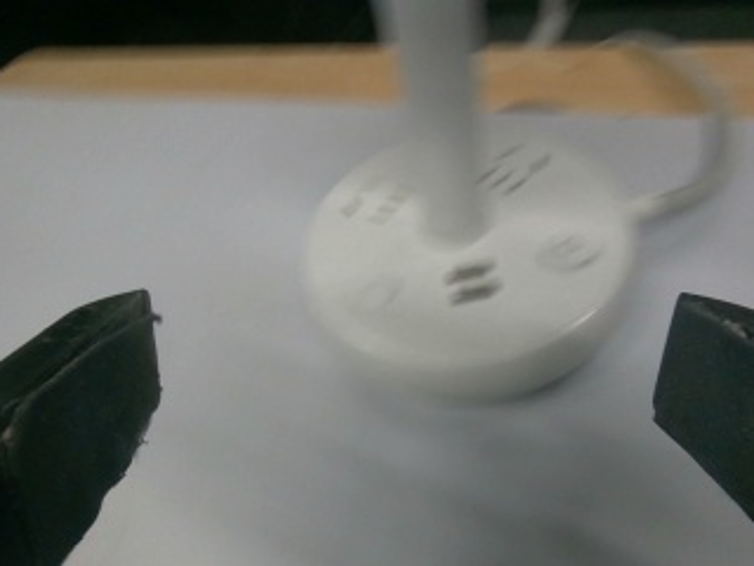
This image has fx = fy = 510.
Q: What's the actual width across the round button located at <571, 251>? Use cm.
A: 1.8
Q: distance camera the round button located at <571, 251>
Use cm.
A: 16.6
